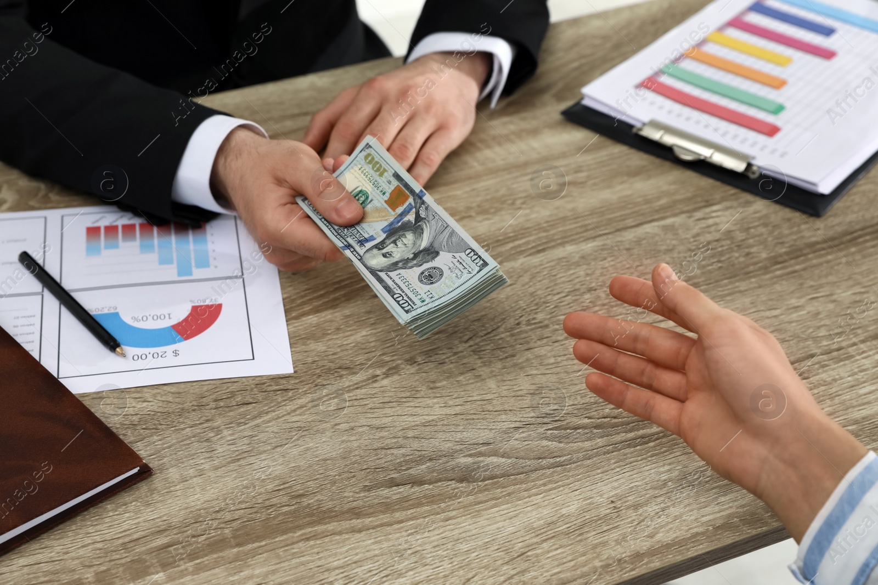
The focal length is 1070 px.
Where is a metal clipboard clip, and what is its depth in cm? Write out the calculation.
Pixel: (697, 148)
Edge pixels: (635, 126), (759, 171)
Apparent size = √((759 - 635)² + (171 - 126)²) = 132 px
Actual size ≈ 11.5 cm
Distance from the camera = focal length · actual size / apparent size = 1070 · 11.5 / 132 = 93.2 cm
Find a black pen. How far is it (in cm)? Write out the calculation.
Pixel: (71, 304)
Edge pixels: (20, 254), (124, 356)
Apparent size = √((124 - 20)² + (356 - 254)²) = 146 px
Actual size ≈ 10.7 cm
Distance from the camera = focal length · actual size / apparent size = 1070 · 10.7 / 146 = 78.4 cm
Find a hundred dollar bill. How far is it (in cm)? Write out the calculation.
Pixel: (408, 245)
Edge pixels: (343, 164), (463, 311)
Apparent size = √((463 - 343)² + (311 - 164)²) = 190 px
Actual size ≈ 14.3 cm
Distance from the camera = focal length · actual size / apparent size = 1070 · 14.3 / 190 = 80.5 cm
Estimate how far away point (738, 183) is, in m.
0.919
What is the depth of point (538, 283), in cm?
83.5
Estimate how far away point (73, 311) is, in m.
0.784
